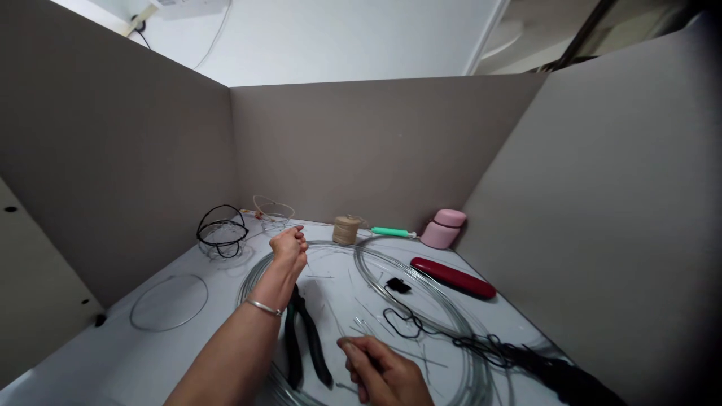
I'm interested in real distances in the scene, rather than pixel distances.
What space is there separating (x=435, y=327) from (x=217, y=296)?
424 millimetres

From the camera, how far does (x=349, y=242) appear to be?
2.054 feet

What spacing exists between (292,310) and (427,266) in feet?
1.30

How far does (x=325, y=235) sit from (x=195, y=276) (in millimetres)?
424

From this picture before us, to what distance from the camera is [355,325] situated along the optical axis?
0.37 meters

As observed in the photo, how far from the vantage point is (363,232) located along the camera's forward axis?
2.418ft

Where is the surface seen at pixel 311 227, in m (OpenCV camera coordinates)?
(-0.187, 0.126, 0.686)

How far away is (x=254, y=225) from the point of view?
1.957ft

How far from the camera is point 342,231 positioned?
1.981ft

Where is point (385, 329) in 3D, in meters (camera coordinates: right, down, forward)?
(0.036, 0.309, 0.383)

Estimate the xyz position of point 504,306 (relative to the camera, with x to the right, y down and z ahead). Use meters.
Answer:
(0.286, 0.304, 0.571)

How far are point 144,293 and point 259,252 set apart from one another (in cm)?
28.3

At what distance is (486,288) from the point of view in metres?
0.56

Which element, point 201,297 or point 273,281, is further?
point 201,297

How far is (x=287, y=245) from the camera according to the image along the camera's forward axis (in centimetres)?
29.4

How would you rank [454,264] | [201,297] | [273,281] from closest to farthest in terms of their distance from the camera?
[273,281] < [201,297] < [454,264]

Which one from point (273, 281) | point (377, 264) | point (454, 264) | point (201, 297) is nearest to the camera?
point (273, 281)

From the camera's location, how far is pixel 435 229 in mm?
747

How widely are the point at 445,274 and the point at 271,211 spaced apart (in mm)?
558

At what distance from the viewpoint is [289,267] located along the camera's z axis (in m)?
0.27

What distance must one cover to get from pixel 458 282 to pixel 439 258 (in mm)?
137

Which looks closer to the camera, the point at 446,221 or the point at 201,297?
the point at 201,297

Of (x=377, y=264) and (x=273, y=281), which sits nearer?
(x=273, y=281)
